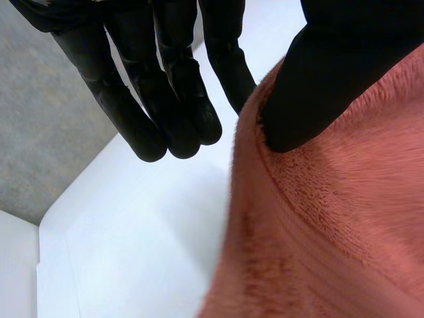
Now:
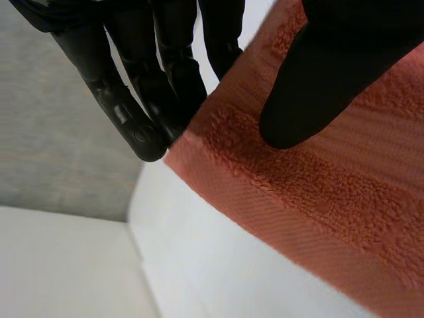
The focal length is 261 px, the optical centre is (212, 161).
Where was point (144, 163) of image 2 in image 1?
[77, 177]
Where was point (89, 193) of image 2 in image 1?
[12, 187]
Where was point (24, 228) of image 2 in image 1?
out of view
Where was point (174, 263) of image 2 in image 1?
[69, 268]
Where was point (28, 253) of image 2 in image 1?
out of view
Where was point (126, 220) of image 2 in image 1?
[38, 224]
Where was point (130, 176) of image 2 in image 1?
[59, 184]
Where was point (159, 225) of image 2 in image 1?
[69, 233]
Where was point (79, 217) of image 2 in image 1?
out of view
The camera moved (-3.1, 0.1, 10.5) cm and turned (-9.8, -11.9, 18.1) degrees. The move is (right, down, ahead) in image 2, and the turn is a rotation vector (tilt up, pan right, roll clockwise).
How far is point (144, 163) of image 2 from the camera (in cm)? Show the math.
In image 1: (77, 177)
Lens distortion: small
With the camera's turn undone = (77, 177) rotated by (9.8, 11.9, -18.1) degrees = (144, 163)
Shift in x = 144 - 144 = 0 px, too small to triangulate
Depth by eye ≈ 56.7 cm
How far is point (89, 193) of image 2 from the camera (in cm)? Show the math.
In image 1: (12, 187)
Lens distortion: small
With the camera's turn undone = (12, 187) rotated by (9.8, 11.9, -18.1) degrees = (98, 187)
Shift in x = 98 - 89 = 9 px, too small to triangulate
Depth by eye ≈ 53.6 cm
